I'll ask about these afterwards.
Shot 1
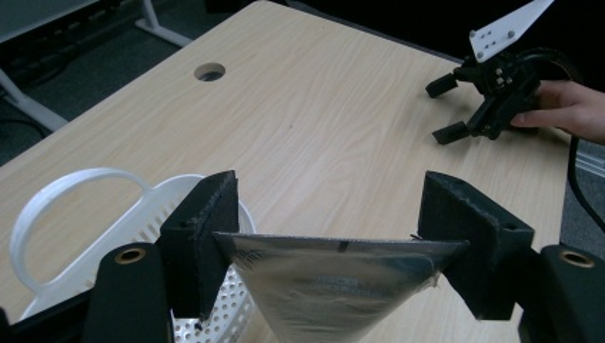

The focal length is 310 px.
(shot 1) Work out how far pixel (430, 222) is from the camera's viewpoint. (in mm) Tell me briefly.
Looking through the camera, pixel (430, 222) is about 99mm away.

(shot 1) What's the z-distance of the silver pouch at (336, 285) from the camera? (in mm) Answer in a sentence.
The distance from the camera to the silver pouch at (336, 285) comes out to 75mm.

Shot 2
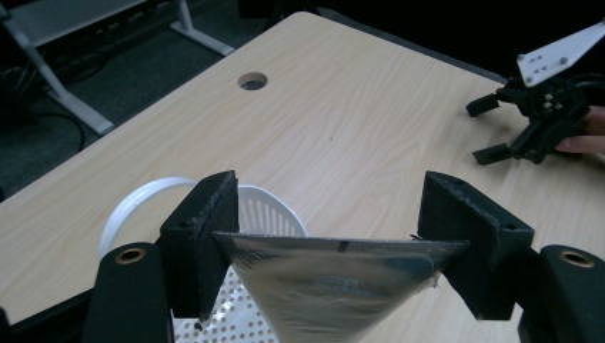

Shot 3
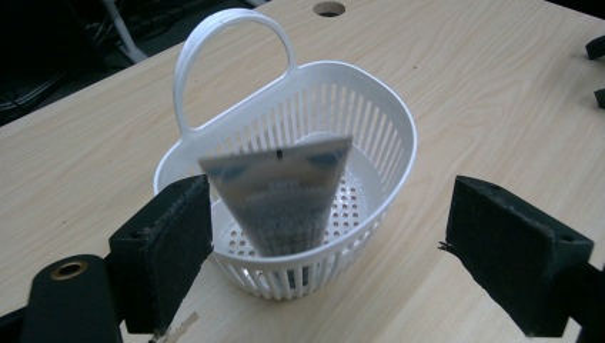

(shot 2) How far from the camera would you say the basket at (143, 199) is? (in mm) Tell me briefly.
The basket at (143, 199) is at a depth of 193mm.

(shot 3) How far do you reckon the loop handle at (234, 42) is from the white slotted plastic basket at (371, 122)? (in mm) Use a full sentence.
A string stretched from the loop handle at (234, 42) to the white slotted plastic basket at (371, 122) would measure 275mm.

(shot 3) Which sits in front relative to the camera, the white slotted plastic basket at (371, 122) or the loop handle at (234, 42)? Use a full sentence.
Comparing how far the white slotted plastic basket at (371, 122) and the loop handle at (234, 42) are from the camera, the nearer is the white slotted plastic basket.

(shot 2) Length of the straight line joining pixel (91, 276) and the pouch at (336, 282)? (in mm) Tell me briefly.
Straight-line distance, pixel (91, 276) to the pouch at (336, 282): 340mm.

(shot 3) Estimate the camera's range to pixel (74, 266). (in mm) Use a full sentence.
Relative to the camera, pixel (74, 266) sits at a depth of 62mm.

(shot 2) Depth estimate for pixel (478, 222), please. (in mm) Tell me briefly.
The estimated depth of pixel (478, 222) from the camera is 74mm.

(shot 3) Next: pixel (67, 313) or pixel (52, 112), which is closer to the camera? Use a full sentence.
In the depth comparison of pixel (67, 313) and pixel (52, 112), the closer one is pixel (67, 313).

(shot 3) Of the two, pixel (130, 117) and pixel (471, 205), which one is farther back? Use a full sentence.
Between pixel (130, 117) and pixel (471, 205), the object deeper in the scene is pixel (130, 117).

